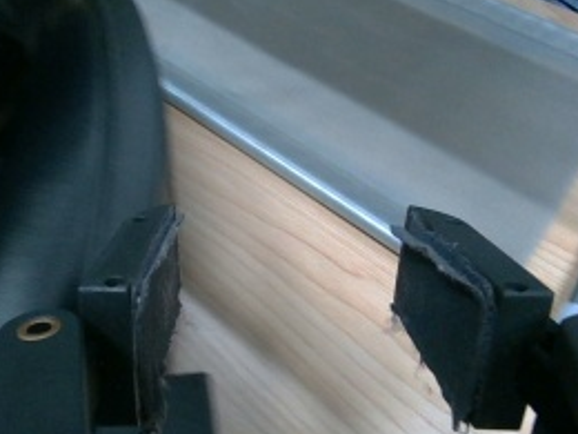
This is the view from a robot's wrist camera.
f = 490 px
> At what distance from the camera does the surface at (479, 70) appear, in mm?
348 mm.
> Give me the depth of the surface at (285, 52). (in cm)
33.0 cm, roughly.
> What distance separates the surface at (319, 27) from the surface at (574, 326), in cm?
Estimated: 32.0 cm.
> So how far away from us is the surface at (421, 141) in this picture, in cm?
Its depth is about 29.3 cm.
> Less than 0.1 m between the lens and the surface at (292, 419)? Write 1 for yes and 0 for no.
0
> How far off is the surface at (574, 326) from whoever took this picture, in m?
0.071 m or so.
